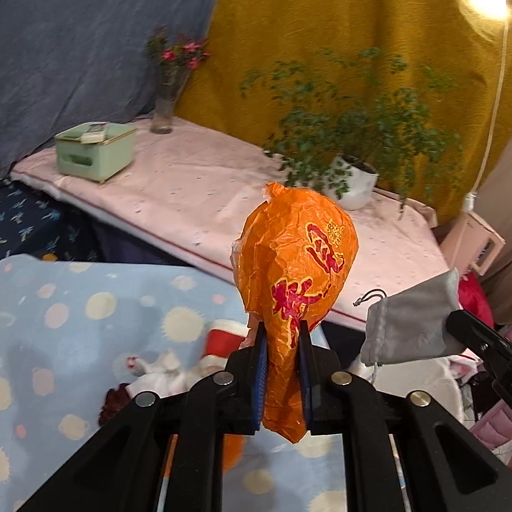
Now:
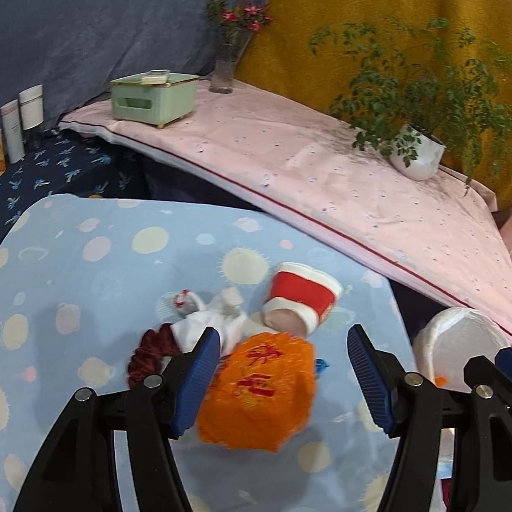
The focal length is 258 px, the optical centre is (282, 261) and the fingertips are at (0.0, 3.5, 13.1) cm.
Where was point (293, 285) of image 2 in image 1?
[223, 342]
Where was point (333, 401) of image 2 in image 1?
[268, 435]
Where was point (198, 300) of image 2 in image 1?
[144, 364]
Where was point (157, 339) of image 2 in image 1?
[118, 397]
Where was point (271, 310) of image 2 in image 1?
[206, 366]
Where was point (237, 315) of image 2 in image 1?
[177, 373]
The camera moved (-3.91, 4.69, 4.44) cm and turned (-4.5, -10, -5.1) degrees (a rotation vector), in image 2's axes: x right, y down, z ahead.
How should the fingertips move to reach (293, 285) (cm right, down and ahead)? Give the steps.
Same point in image 1: (223, 342)
Lens distortion: too large to triangulate
Depth ≈ 28.6 cm
Right of the camera = (x − centre x) × depth / focal length = (293 − 282) × 28.6 / 258 = 1.2 cm
Down from the camera = (y − centre y) × depth / focal length = (285 − 261) × 28.6 / 258 = 2.7 cm
From the fingertips = (right, down, depth) − fingertips = (1.2, 2.7, 28.6) − (0.0, 3.5, 13.1) = (1.2, -0.8, 15.5) cm
Between the fingers? no
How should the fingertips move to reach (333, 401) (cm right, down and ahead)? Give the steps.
Same point in image 1: (268, 435)
Lens distortion: too large to triangulate
Depth ≈ 23.8 cm
Right of the camera ≈ 5.3 cm
Down from the camera ≈ 14.6 cm
From the fingertips = (right, down, depth) − fingertips = (5.3, 14.6, 23.8) − (0.0, 3.5, 13.1) = (5.3, 11.1, 10.7) cm
Between the fingers? no
